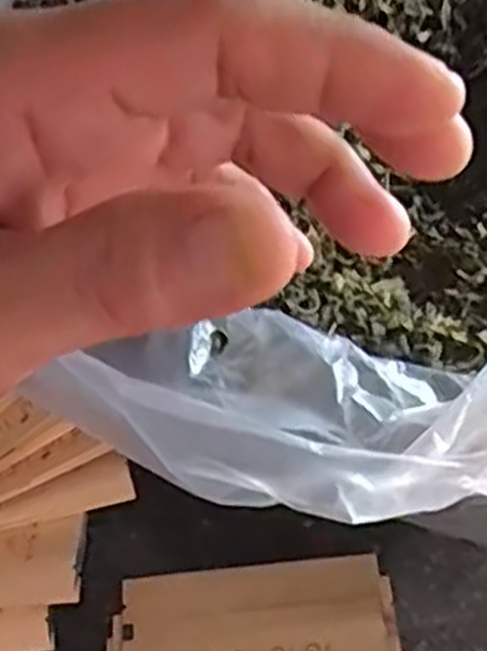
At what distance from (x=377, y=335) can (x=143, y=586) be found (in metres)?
0.16

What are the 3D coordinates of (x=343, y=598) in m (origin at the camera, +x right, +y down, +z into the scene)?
(0.040, 0.109, 0.323)

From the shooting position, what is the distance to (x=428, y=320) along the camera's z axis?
0.898ft

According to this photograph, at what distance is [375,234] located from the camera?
7.64 inches

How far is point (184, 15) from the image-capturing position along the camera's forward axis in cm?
14.4

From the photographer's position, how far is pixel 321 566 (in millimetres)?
334

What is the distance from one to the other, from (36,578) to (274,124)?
0.23m

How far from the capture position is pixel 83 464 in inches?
13.94

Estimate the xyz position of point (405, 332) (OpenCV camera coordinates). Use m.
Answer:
(0.052, 0.003, 0.270)

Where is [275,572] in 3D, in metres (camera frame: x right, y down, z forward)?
(0.013, 0.103, 0.337)

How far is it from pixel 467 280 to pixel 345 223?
0.10 m

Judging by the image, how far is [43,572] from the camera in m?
0.33

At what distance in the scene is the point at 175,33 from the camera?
14.4 centimetres

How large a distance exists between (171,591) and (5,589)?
0.07 m

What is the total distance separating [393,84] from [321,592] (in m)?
0.23

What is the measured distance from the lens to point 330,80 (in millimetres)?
149

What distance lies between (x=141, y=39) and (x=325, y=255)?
167mm

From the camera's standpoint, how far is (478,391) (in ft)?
0.75
